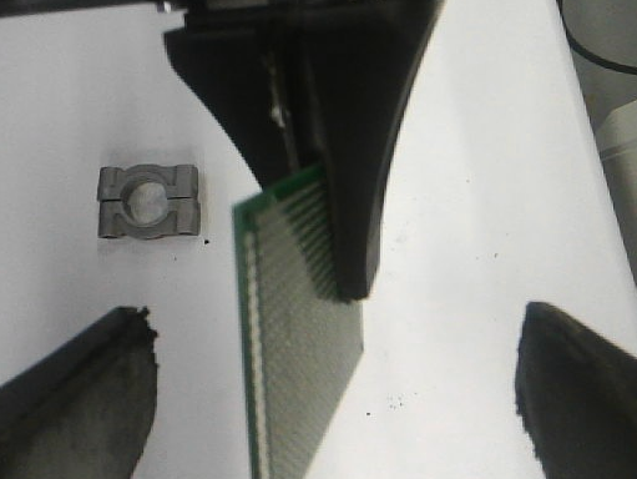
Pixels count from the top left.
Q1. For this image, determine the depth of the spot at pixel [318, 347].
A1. Its depth is about 13.5 cm.

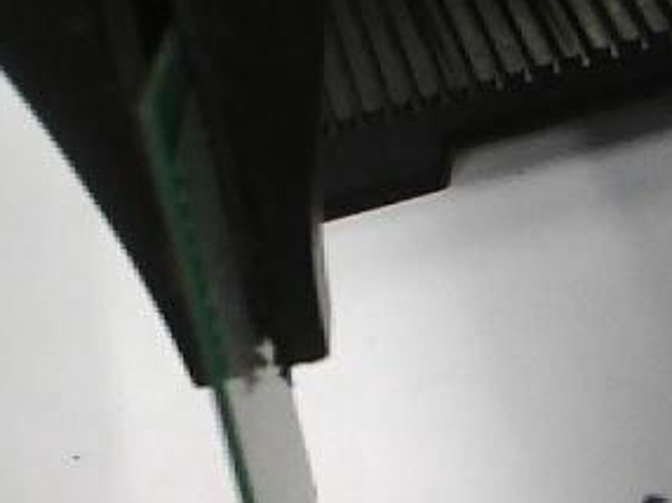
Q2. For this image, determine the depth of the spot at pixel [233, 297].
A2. Its depth is about 13.1 cm.

